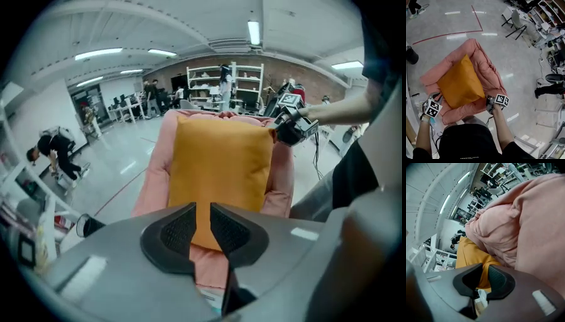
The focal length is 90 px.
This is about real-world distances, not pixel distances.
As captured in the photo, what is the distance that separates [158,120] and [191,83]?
219.2 centimetres

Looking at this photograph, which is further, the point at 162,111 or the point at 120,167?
the point at 162,111

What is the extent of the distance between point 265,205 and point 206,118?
45.7 cm

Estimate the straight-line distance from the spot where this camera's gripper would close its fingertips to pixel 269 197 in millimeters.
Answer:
341

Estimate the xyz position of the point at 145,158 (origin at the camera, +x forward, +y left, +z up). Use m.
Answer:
(1.577, 1.045, -0.001)

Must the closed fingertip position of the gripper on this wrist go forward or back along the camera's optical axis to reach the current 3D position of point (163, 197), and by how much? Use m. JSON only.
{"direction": "forward", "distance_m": 0.281}

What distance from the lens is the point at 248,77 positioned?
2.644 metres

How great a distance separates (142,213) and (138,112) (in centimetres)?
453.7

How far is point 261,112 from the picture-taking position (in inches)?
113.59

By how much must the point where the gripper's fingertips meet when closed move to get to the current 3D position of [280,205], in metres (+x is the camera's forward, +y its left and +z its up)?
(0.161, -0.280, -0.122)

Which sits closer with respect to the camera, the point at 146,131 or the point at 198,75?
the point at 146,131

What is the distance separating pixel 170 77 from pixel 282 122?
537.0cm

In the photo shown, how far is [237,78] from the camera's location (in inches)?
110.34

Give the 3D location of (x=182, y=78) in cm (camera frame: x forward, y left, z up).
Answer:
(346.8, 90.6, 359.2)

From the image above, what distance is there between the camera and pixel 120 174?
1258mm

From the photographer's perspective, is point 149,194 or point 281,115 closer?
point 281,115

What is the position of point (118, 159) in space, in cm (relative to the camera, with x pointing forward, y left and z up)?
(154.9, 170.8, -2.7)

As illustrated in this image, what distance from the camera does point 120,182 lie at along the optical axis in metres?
1.135

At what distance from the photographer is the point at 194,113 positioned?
475 mm

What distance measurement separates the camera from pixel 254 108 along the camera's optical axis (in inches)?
116.40

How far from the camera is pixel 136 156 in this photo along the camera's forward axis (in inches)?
64.16

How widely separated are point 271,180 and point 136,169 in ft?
5.528

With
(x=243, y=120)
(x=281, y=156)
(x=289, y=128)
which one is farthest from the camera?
(x=243, y=120)

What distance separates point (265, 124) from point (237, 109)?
3.423m

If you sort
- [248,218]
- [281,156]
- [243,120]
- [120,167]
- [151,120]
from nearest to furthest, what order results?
[248,218]
[281,156]
[243,120]
[120,167]
[151,120]

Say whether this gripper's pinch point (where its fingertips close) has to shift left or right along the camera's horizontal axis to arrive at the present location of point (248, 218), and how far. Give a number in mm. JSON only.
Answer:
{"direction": "right", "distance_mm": 26}

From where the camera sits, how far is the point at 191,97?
12.648ft
